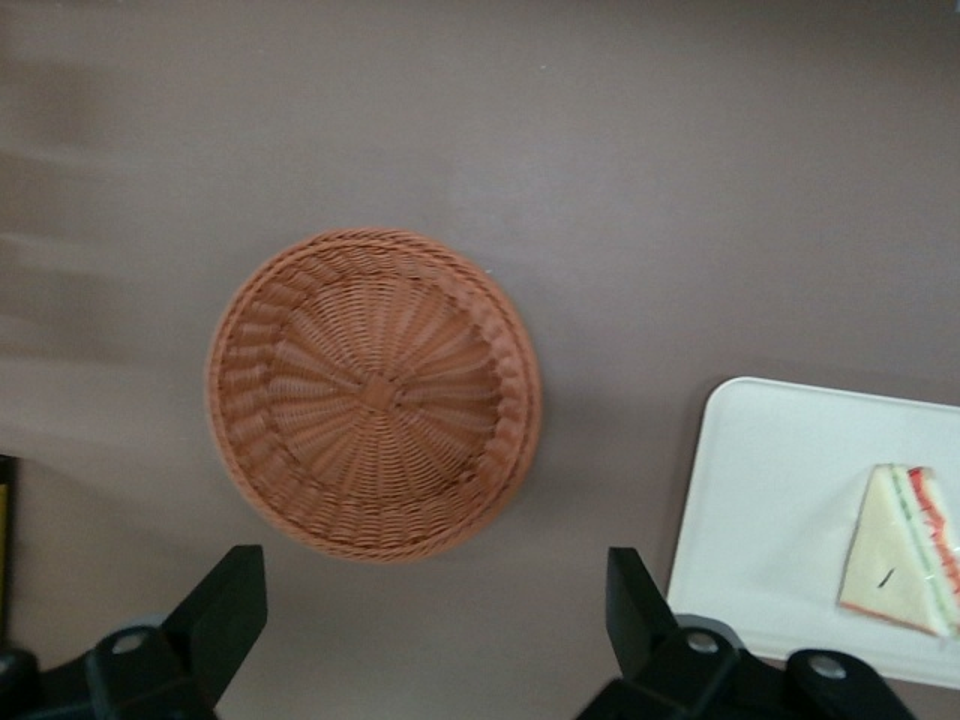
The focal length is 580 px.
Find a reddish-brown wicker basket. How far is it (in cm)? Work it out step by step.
Position in the image: (375, 378)
Edges: (223, 318), (525, 469)
Apparent span = sqrt((525 - 223)**2 + (469 - 318)**2) = 338 px
Actual span ~ 28.9 cm
Distance = focal length * actual span / apparent span = 580 * 28.9 / 338 = 49.6 cm
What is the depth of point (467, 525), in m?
0.509
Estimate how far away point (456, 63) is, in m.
0.509
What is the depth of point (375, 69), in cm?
51.4
